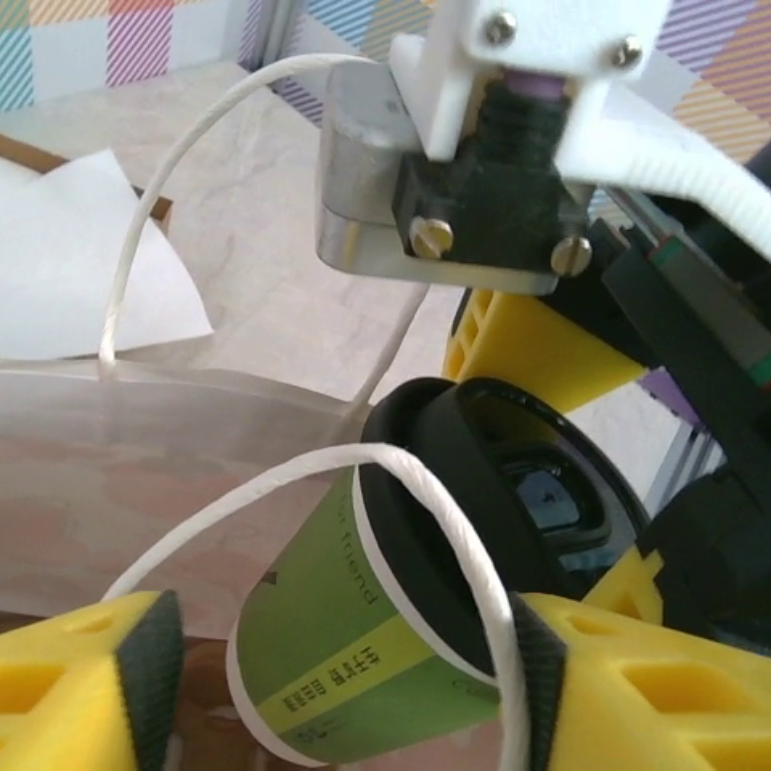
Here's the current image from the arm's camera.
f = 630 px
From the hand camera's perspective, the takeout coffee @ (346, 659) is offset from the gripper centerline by 5.4 centimetres down.
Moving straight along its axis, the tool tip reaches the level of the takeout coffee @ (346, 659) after 4.0 centimetres.
